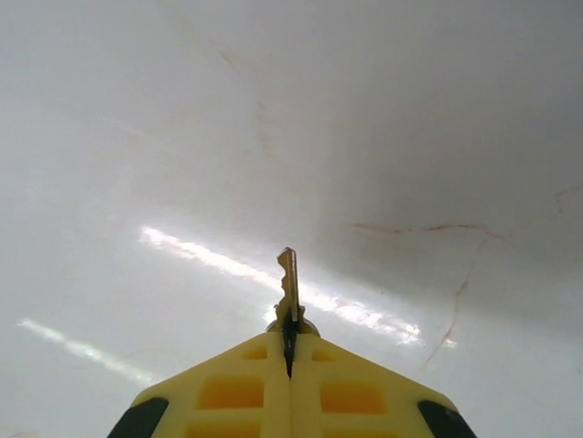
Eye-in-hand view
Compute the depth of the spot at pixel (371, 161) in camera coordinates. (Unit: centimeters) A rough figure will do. The depth is 11 cm.
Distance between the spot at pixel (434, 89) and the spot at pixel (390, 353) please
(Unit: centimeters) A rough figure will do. Around 8 cm.
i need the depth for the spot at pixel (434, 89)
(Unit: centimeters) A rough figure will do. I'd say 11 cm.
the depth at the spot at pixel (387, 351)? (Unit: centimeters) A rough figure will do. It's roughly 13 cm from the lens.
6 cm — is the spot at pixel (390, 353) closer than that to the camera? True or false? false
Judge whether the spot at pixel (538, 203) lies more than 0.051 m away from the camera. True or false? true
